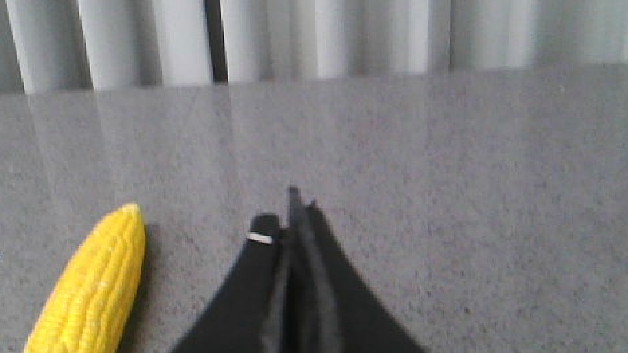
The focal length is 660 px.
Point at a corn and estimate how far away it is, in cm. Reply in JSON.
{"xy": [89, 308], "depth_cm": 38.6}
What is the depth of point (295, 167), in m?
0.62
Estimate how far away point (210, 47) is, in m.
0.83
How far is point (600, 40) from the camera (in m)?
0.81
